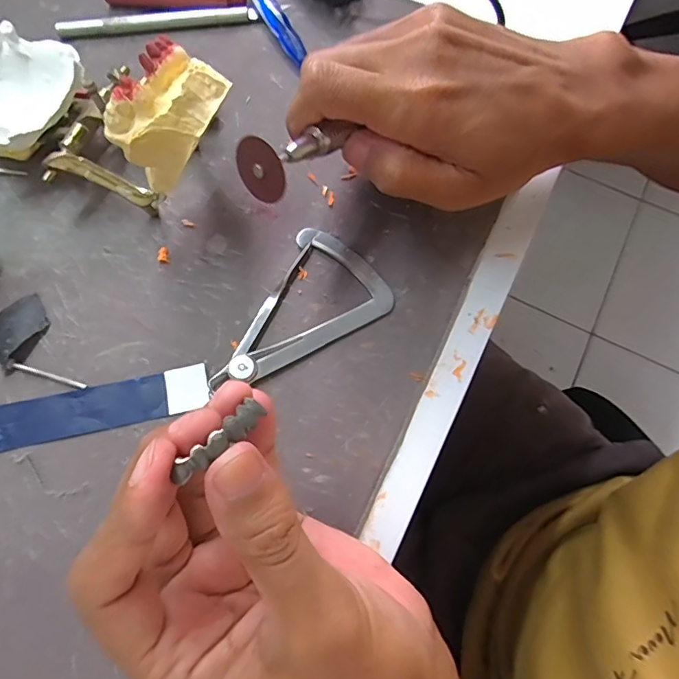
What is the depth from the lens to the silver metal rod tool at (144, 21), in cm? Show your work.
Opposite edges: (55, 31), (257, 14)
Real size parallel to the image plane: about 12.3 cm
Size in the image = sqrt((257 - 55)^2 + (31 - 14)^2) = 203 px
Focal length: about 490 px
Depth = focal length * real size / size in the image = 490 * 12.3 / 203 = 29.7 cm
